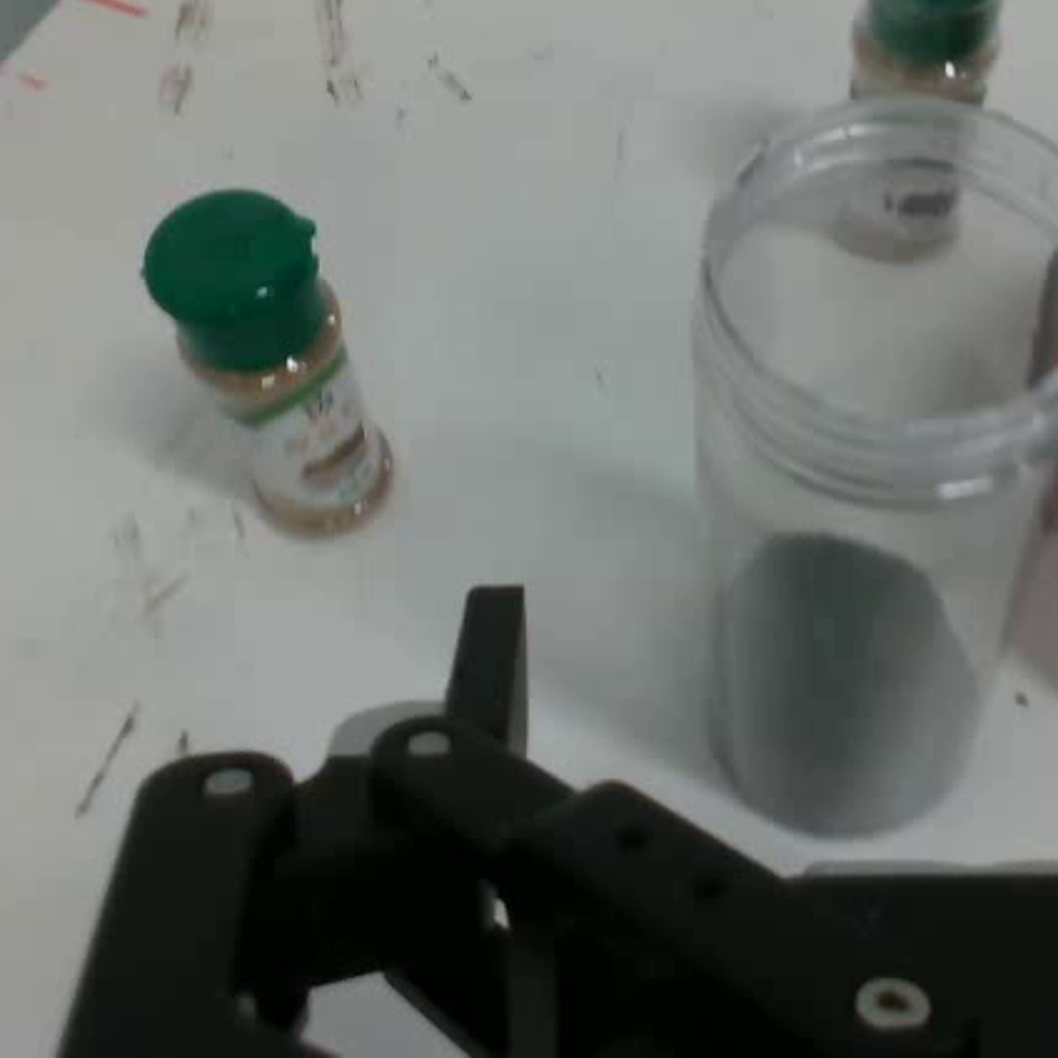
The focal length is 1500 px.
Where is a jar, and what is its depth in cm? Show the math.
Pixel: (228, 265)
Endpoints: (207, 385), (342, 339)
Span in the image = sqrt((342 - 207)**2 + (385 - 339)**2) = 143 px
Real span ~ 3.2 cm
Depth = focal length * real span / span in the image = 1500 * 3.2 / 143 = 33.6 cm
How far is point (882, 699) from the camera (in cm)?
28.0
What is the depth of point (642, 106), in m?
0.481
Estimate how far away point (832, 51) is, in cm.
48.7
